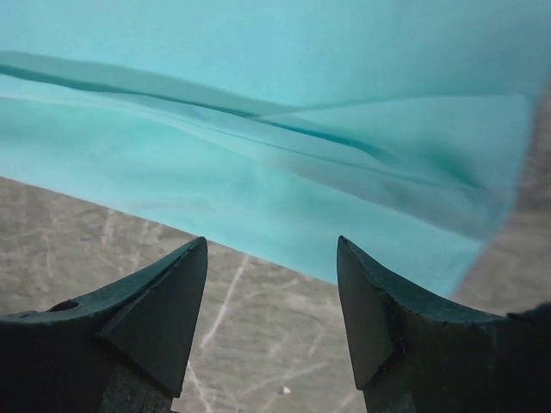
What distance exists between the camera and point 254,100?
0.621 feet

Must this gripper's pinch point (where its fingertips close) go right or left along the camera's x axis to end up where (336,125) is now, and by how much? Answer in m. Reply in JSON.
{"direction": "right", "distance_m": 0.035}

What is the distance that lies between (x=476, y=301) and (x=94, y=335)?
0.222 m

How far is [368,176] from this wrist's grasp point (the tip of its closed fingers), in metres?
0.079

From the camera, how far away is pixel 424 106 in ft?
0.563

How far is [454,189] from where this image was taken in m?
0.186

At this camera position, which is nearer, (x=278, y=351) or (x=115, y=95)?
(x=115, y=95)

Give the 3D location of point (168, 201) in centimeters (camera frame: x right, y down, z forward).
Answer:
(-7.8, -0.2, 23.1)

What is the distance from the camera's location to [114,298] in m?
0.081

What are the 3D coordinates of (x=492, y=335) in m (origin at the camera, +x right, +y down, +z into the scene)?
(0.026, 0.017, 0.042)

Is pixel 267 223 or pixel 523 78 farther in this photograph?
pixel 267 223

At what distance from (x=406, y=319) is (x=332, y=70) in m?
0.142

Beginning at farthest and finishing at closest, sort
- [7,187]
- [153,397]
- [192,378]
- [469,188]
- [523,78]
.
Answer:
[192,378], [7,187], [469,188], [523,78], [153,397]

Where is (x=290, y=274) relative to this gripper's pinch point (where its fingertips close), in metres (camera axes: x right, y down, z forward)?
(0.011, 0.030, 0.086)

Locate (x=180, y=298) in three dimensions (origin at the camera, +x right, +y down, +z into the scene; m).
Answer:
(-0.033, 0.030, 0.110)

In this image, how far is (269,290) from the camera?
0.808ft

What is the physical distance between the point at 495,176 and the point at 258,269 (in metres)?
0.157

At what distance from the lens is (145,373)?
8.4cm

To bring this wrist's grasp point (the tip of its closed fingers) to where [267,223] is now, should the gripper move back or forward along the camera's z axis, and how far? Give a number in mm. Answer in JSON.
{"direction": "forward", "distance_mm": 73}

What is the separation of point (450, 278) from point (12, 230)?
0.340m

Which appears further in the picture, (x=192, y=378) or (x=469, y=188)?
(x=192, y=378)

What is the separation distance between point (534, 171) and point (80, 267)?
32.6cm

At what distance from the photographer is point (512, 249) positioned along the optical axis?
0.193 meters

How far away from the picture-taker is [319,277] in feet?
0.759

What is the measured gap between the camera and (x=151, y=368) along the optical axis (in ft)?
0.286

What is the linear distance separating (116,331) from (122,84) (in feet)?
0.581

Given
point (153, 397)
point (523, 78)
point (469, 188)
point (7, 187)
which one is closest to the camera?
point (153, 397)
